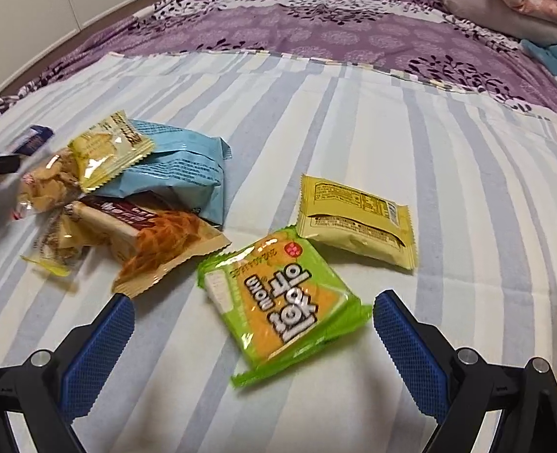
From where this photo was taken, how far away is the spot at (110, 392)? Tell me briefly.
About 12.9 centimeters from the camera.

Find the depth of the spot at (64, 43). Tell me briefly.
That's 62.2 centimeters.

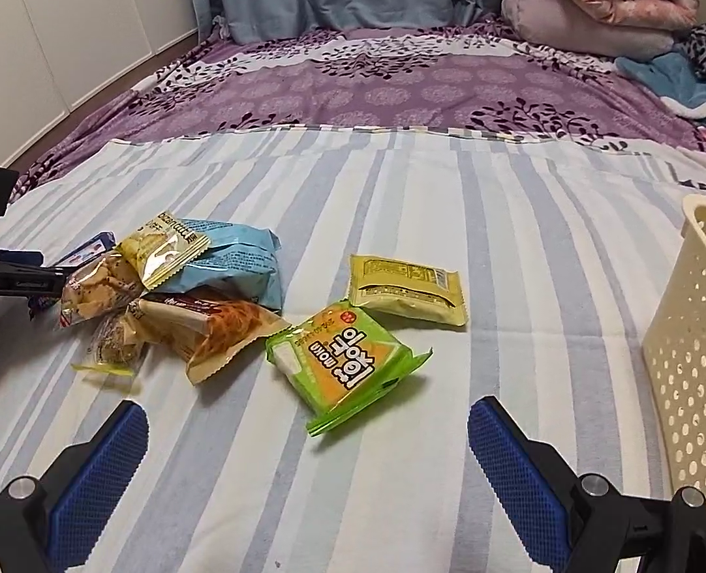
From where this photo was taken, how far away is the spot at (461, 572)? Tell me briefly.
About 14.7 centimeters from the camera.

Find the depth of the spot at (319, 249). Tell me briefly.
That's 32.3 centimeters.

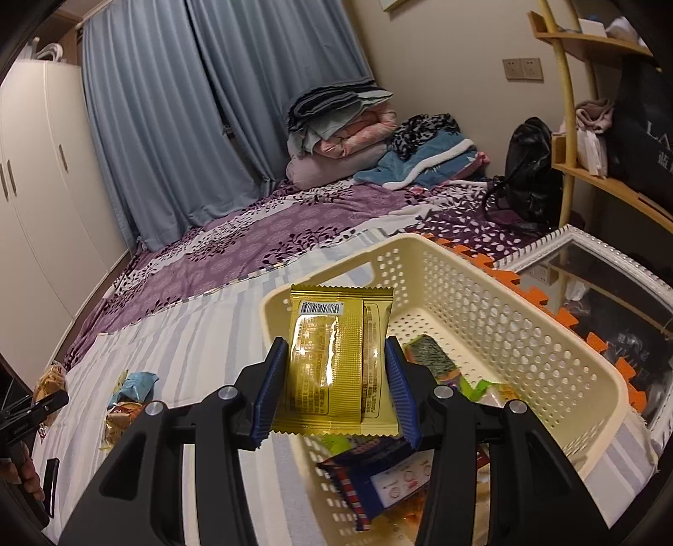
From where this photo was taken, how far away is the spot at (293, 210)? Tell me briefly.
About 114.1 centimeters from the camera.

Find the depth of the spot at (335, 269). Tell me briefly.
That's 28.0 centimeters.

